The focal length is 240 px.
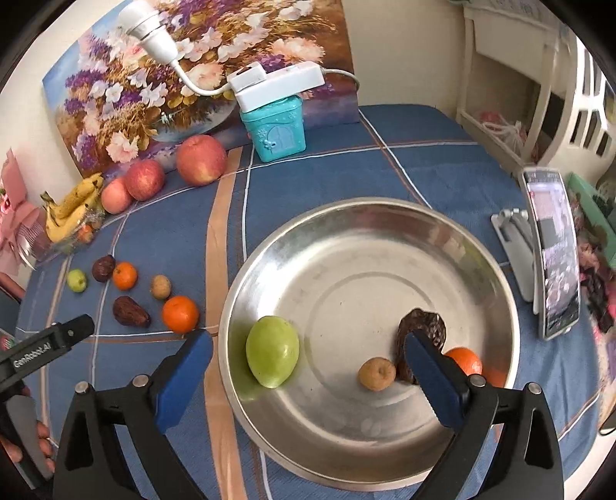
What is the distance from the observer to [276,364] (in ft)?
0.497

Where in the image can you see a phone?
[554,253]

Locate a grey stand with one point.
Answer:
(516, 246)

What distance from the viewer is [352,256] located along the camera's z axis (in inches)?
8.45

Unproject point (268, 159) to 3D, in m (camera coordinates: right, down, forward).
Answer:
(-0.054, -0.151, 0.315)

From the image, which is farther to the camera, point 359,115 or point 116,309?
point 359,115

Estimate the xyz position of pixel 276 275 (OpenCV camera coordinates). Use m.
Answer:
(-0.026, 0.010, 0.205)

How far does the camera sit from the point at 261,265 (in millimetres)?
195

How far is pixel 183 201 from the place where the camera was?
302mm

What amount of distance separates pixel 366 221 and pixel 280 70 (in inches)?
9.39

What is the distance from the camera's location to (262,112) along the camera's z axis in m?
0.251

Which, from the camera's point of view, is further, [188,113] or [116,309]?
[188,113]

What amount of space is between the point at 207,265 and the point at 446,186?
294 millimetres

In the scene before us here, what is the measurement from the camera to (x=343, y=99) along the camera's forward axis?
1.042 feet

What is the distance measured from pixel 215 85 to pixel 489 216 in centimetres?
43.0

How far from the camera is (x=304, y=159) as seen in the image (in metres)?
0.304

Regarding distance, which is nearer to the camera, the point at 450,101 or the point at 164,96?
the point at 164,96

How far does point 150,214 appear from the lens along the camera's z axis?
0.306m

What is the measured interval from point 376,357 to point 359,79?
0.469 meters
